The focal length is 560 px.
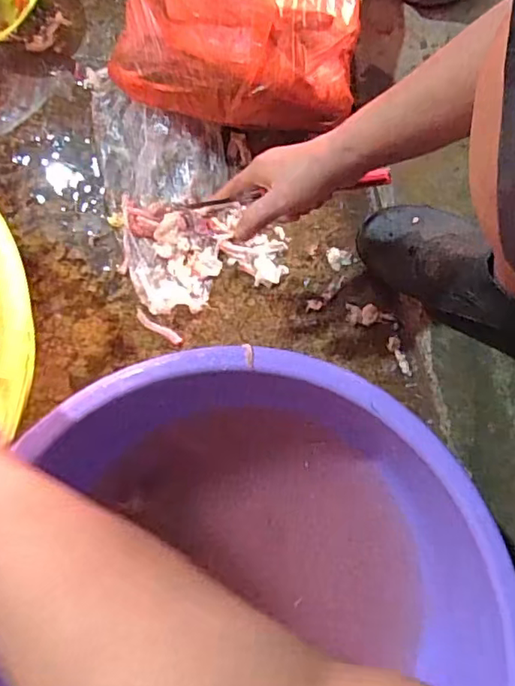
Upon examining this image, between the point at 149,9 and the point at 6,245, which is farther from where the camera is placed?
the point at 149,9

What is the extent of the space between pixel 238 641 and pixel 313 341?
43.1 cm

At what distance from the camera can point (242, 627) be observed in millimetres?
250

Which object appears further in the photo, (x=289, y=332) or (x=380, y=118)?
(x=289, y=332)

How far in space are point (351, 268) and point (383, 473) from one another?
229 mm

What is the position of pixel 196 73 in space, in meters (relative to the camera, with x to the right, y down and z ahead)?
(-0.068, -0.293, 0.573)

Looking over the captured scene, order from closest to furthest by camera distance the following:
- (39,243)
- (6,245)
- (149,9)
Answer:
1. (6,245)
2. (149,9)
3. (39,243)

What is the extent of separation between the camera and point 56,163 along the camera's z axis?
0.68 meters

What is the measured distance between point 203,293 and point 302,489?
23.6cm

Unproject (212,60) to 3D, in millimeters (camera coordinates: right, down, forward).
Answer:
(-49, -303, 562)

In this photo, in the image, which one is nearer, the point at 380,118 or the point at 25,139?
the point at 380,118

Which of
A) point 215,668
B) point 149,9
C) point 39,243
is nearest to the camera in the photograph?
point 215,668

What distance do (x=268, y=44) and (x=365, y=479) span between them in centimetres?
45.5

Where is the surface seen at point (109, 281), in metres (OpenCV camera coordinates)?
(-0.171, -0.076, 0.665)

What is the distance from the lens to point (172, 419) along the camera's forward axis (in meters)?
0.59

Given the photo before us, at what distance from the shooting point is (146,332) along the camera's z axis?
658 millimetres

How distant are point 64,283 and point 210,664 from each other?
51.2 centimetres

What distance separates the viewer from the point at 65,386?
655 millimetres

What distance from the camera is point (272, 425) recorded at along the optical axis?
60.0cm

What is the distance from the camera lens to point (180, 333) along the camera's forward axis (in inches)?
25.87

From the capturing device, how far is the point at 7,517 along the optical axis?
0.884 feet

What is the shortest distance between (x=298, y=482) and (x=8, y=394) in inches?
11.13

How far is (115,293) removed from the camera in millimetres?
664
